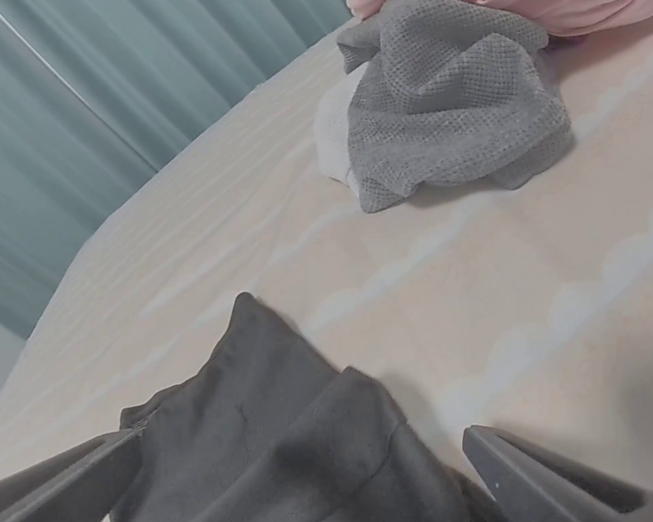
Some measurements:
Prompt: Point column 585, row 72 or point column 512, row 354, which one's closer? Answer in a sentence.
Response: Comparing point column 512, row 354 and point column 585, row 72, the smaller distance from the camera belongs to point column 512, row 354.

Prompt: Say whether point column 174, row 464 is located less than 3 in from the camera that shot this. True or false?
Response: False

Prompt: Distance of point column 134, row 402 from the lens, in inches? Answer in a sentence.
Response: From the lens, point column 134, row 402 is about 9.3 in away.

